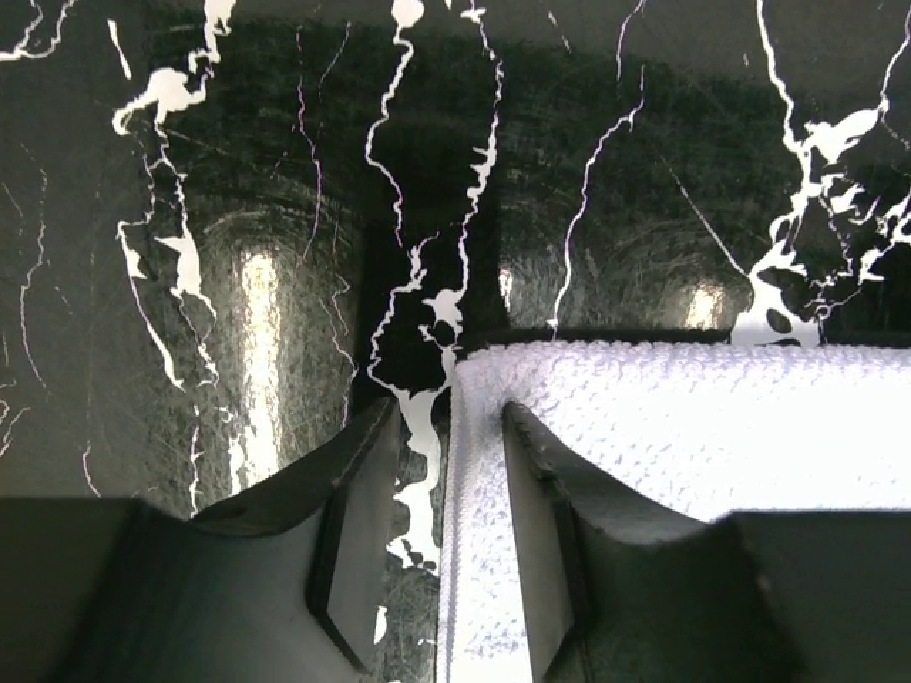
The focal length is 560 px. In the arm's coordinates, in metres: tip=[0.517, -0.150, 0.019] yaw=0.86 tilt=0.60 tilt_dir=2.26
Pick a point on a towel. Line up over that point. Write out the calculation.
Towel: at (716, 430)
Spot straight below the gripper: (450, 417)
Offset right in the picture ≈ 0.074 m
Offset up in the picture ≈ -0.005 m
Picture right, in the arm's axes = (cos(yaw), sin(yaw)) = (cos(0.86), sin(0.86)) = (0.652, 0.758)
Picture up, in the arm's axes = (-sin(yaw), cos(yaw)) = (-0.758, 0.652)
Move = offset right * picture right + offset up * picture up = 0.074 * (0.652, 0.758) + (-0.005) * (-0.758, 0.652) = (0.052, 0.053) m
New position = tip + move = (0.517, -0.150) + (0.052, 0.053) = (0.569, -0.097) m
Distance to move = sqrt(0.052^2 + 0.053^2) = 0.074 m
Already lined up (within 0.02 m)? 0.074 >= 0.02, so no
